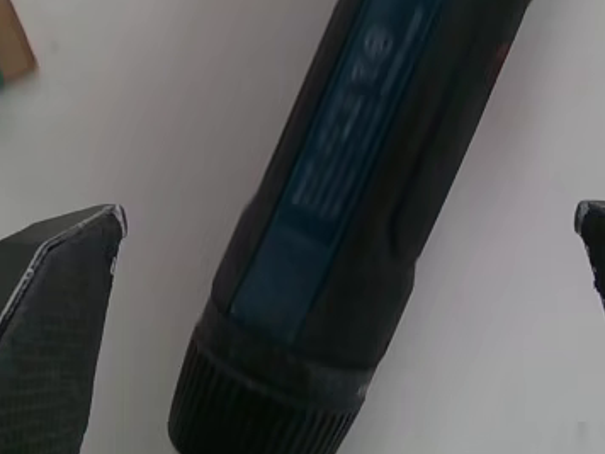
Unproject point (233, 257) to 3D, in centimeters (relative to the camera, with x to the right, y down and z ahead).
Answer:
(-1.4, 0.6, 13.5)

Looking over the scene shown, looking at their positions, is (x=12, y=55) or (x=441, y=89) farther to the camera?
(x=12, y=55)

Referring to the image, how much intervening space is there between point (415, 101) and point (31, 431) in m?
0.082

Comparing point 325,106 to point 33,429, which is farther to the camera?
point 325,106

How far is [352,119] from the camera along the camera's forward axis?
4.81 inches

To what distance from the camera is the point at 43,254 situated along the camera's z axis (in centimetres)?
7.6

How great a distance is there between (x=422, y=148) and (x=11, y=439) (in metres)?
0.084

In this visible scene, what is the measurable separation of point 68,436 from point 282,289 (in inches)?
2.14

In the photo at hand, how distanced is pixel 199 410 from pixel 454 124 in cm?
7.4

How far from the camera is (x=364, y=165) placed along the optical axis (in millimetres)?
123

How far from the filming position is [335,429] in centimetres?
13.6

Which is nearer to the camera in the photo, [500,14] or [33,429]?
[33,429]

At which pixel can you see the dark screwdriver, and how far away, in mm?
[401,126], 121 mm

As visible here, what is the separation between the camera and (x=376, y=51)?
0.120 meters

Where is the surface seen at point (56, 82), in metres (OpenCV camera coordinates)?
(-0.062, -0.036, 0.165)

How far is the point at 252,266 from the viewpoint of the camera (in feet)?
0.427

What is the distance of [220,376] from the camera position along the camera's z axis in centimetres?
13.1

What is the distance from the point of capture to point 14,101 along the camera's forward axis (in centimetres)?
16.8
